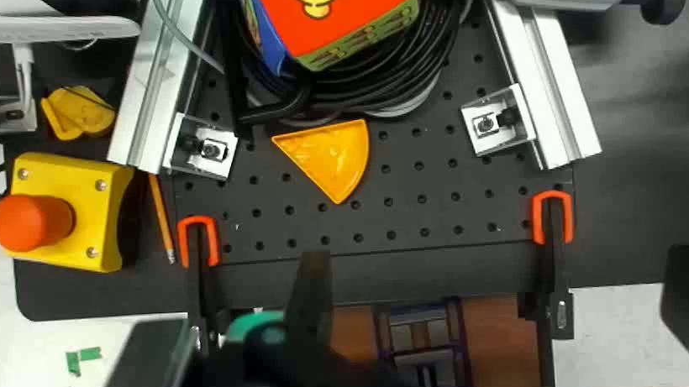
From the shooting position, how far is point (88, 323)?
1.232m

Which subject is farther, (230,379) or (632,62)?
(632,62)

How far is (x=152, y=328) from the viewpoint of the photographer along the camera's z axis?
0.117 meters

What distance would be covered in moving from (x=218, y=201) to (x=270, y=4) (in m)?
0.195

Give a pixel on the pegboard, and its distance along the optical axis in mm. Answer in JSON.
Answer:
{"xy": [399, 196], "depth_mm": 478}

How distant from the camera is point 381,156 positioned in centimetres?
48.1

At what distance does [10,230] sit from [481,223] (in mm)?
327

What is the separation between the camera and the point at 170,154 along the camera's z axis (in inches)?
18.27

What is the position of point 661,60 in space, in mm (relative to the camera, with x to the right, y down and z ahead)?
(246, -103, 462)

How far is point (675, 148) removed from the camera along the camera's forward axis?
46.1 centimetres

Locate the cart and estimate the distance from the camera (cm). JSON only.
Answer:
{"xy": [681, 180], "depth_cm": 46.0}

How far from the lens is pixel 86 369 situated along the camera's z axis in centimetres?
123.3

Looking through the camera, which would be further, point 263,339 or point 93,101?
point 93,101

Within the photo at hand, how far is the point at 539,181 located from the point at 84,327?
1.041 metres

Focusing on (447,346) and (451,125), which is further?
(447,346)

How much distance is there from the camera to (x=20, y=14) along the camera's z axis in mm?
369

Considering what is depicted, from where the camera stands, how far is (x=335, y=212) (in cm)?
48.5

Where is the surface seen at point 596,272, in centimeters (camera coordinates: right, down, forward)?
(19.8, 6.2, 46.9)

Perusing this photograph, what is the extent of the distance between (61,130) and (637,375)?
3.458 ft
